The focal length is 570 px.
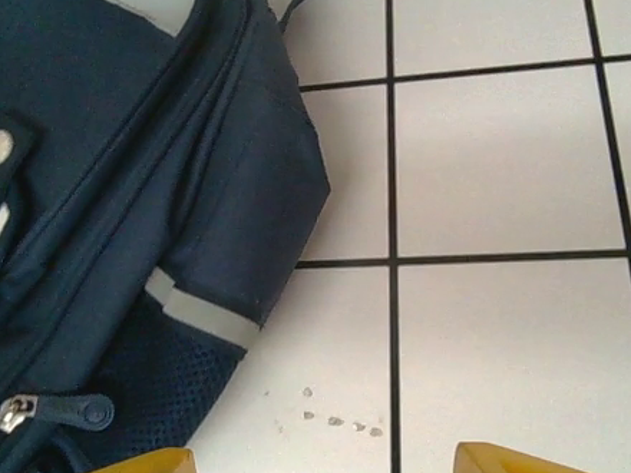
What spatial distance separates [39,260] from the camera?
0.217 meters

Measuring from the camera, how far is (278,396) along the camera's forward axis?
24.3cm

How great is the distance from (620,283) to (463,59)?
13.4 cm

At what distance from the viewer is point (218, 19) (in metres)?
0.242

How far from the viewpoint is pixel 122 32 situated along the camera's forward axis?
23.9cm

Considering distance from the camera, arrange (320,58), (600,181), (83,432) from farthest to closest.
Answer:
1. (320,58)
2. (600,181)
3. (83,432)

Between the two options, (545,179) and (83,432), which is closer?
(83,432)

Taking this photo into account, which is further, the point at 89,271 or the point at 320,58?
the point at 320,58

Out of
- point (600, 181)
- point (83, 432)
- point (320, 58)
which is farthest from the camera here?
point (320, 58)

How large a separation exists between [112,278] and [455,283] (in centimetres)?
14.4

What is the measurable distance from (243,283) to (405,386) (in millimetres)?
82

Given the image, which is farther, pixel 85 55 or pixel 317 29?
pixel 317 29

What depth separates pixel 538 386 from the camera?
225 millimetres

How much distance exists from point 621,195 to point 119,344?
0.226 meters

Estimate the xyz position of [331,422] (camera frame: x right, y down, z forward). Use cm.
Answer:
(0.7, 7.8, 23.4)

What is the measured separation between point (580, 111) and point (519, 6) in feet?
0.229

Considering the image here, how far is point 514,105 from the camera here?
27.8cm

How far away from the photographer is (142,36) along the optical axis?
0.237m

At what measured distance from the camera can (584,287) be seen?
0.237 meters

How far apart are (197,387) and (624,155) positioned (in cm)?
21.1

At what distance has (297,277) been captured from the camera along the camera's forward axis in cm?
26.4

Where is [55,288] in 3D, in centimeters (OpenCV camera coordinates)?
(-10.3, 2.1, 22.1)

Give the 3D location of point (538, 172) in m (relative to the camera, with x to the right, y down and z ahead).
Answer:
(0.102, -0.029, 0.262)
